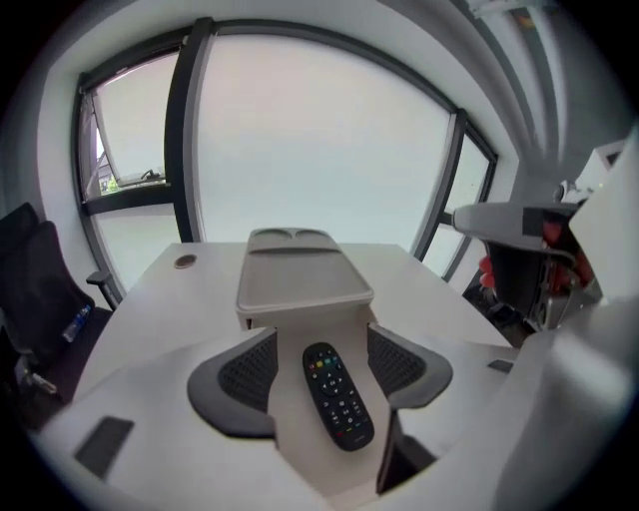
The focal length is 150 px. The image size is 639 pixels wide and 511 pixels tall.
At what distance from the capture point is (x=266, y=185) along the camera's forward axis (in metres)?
0.70

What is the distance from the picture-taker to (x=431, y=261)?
4.555 ft

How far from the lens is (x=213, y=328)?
20.0 centimetres

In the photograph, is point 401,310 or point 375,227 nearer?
point 401,310

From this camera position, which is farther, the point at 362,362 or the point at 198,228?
the point at 198,228

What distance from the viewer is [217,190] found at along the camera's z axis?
64.1cm

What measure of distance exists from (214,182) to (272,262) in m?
0.68

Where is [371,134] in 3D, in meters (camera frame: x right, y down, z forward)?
(0.286, -0.672, 0.687)

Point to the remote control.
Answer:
[336, 395]

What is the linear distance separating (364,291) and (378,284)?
0.18 metres

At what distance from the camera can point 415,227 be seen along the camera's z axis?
112.3 centimetres

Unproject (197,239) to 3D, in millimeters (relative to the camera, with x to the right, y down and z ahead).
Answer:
(-648, -81, 662)

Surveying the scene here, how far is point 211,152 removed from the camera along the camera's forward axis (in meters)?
0.54

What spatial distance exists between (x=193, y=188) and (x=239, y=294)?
74.8 cm

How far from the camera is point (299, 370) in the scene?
170 millimetres

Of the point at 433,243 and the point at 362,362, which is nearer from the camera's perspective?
the point at 362,362

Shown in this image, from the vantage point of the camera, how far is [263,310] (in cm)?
17.2

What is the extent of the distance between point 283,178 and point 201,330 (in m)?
0.73
